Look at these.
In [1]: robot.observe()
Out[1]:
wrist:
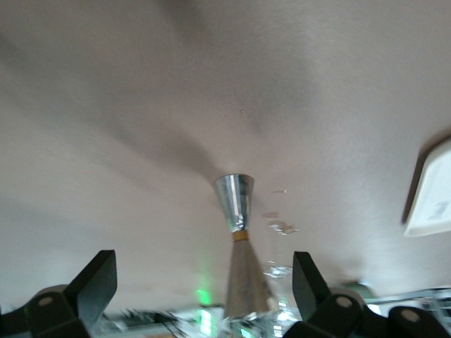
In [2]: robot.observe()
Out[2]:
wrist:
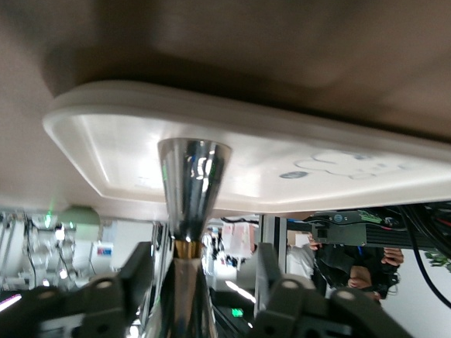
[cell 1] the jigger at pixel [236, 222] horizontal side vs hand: right
